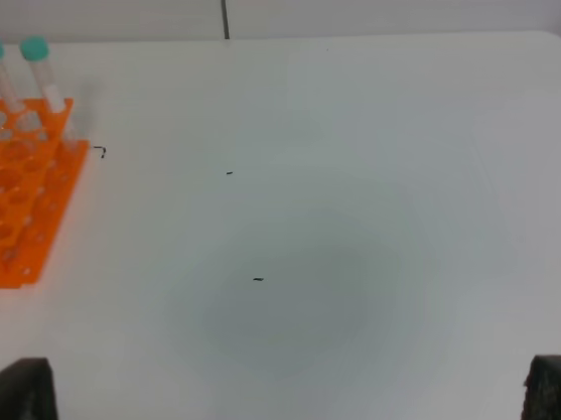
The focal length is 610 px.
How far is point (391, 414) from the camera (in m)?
0.394
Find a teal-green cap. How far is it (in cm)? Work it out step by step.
Position in the image: (33, 47)
Opposite edges: (21, 53), (46, 45)
Apparent size = √((46 - 21)² + (53 - 45)²) = 26 px
True size ≈ 2.1 cm
Depth = focal length · true size / apparent size = 610 · 2.1 / 26 = 49.3 cm
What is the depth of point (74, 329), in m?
0.447
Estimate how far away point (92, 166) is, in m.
0.565
